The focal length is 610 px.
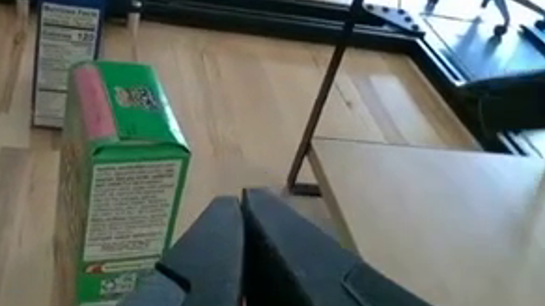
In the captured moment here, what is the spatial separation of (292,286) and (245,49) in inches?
21.46

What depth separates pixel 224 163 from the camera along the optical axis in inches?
17.63

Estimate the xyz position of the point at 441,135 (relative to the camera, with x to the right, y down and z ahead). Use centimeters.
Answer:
(14.8, -1.7, 56.8)

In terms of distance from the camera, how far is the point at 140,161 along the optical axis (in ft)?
0.796

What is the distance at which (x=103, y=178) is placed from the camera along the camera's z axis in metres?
0.241

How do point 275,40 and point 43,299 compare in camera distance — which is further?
point 275,40

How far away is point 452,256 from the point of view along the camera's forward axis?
1.203 ft

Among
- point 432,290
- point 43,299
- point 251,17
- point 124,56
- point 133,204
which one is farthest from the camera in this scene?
point 251,17

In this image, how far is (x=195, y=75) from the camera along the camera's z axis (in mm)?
537

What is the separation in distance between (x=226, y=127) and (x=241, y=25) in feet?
0.598

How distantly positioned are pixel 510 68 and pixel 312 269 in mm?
3208

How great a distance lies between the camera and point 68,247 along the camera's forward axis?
295 millimetres

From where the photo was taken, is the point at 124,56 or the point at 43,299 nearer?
the point at 43,299

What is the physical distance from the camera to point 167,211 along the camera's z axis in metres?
0.265

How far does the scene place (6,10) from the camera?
539mm

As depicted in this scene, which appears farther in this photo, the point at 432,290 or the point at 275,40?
the point at 275,40

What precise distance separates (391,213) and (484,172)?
0.104 m

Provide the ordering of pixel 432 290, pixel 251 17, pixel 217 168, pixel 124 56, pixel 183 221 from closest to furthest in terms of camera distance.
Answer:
1. pixel 432 290
2. pixel 183 221
3. pixel 217 168
4. pixel 124 56
5. pixel 251 17

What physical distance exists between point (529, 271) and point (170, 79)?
1.001 feet

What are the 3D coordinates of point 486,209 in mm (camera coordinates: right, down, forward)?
(133, 35, 412)

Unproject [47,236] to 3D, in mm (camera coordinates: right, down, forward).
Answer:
(-132, 49, 345)

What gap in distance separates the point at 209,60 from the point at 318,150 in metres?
0.197

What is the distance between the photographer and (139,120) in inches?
9.89
